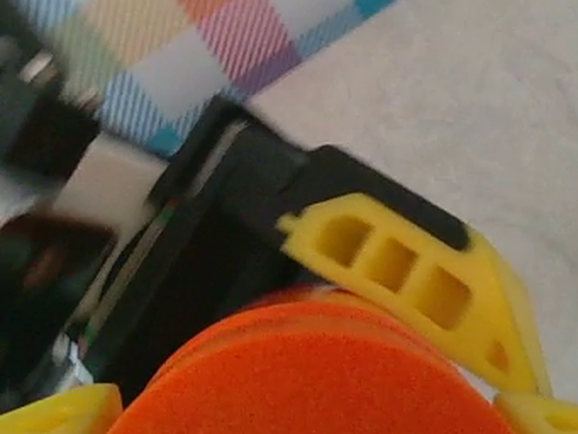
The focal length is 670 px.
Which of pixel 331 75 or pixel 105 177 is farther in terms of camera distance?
pixel 331 75

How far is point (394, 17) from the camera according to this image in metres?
0.70

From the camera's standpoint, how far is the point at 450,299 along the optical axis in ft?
0.46

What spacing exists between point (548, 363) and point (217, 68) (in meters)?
0.50

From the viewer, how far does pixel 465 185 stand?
0.53m

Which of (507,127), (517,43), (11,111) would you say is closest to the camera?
(11,111)

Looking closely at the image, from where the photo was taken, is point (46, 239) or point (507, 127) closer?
point (46, 239)

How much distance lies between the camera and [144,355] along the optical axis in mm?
160

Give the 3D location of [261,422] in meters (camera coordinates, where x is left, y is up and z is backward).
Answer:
(0.003, -0.021, -0.069)

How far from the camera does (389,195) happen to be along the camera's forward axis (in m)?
0.14

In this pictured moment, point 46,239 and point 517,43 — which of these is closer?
point 46,239

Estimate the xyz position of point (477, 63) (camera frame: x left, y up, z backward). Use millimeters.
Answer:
(-173, 141, -605)

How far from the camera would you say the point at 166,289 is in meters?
0.16

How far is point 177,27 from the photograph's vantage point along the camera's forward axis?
711 mm

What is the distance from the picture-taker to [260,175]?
0.15 meters

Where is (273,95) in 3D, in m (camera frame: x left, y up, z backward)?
(0.016, 0.130, -0.703)

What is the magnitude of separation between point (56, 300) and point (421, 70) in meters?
0.55

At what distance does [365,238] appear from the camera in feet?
0.48

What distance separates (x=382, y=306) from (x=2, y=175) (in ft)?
0.25

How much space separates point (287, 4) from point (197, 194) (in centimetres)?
63.3

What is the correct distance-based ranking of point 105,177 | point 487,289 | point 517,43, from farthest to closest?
1. point 517,43
2. point 105,177
3. point 487,289

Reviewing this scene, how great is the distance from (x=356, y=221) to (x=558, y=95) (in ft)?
1.51
